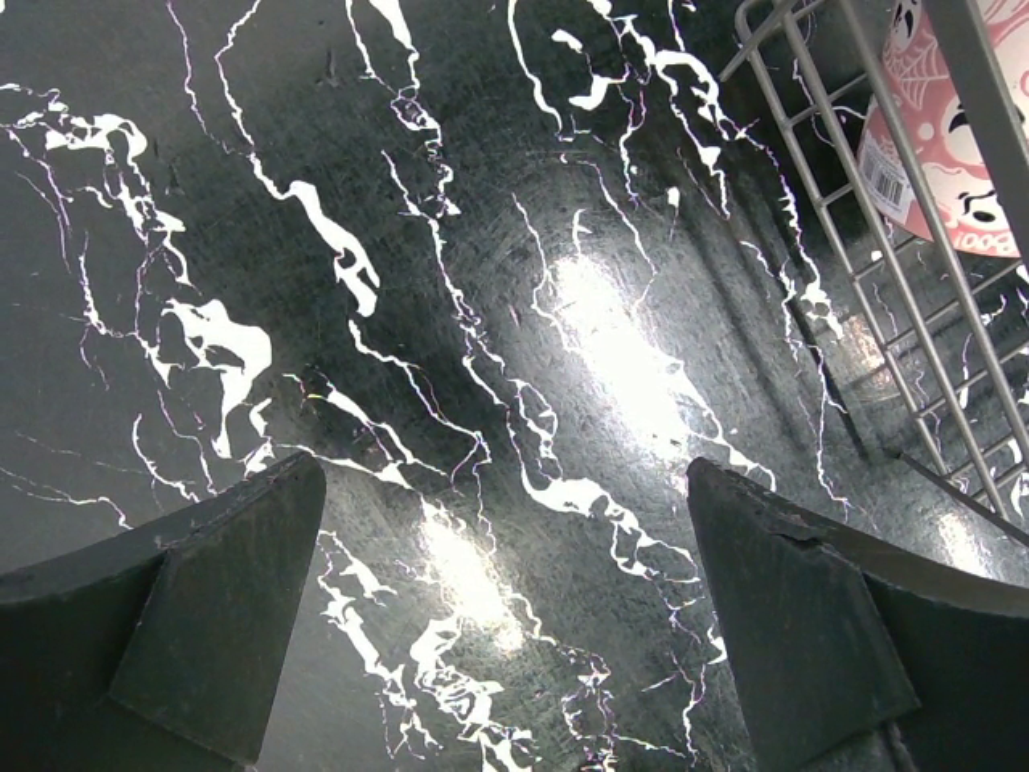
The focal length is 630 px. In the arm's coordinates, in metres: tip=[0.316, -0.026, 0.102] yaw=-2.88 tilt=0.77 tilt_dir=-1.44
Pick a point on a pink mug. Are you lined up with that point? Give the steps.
Pink mug: at (923, 92)
Spot straight below the gripper: (480, 417)
Offset right in the picture ≈ 0.128 m
Offset up in the picture ≈ 0.108 m
Picture right, in the arm's axes = (cos(yaw), sin(yaw)) = (cos(-2.88), sin(-2.88)) = (-0.966, -0.259)
Picture up, in the arm's axes = (-sin(yaw), cos(yaw)) = (0.259, -0.966)
Move = offset right × picture right + offset up × picture up = 0.128 × (-0.966, -0.259) + 0.108 × (0.259, -0.966) = (-0.096, -0.137) m
New position = tip + move = (0.316, -0.026) + (-0.096, -0.137) = (0.220, -0.163) m
Length of the move = √((-0.096)² + (-0.137)²) = 0.167 m
Lined up (within 0.02 m)? 0.167 ≥ 0.02, so no
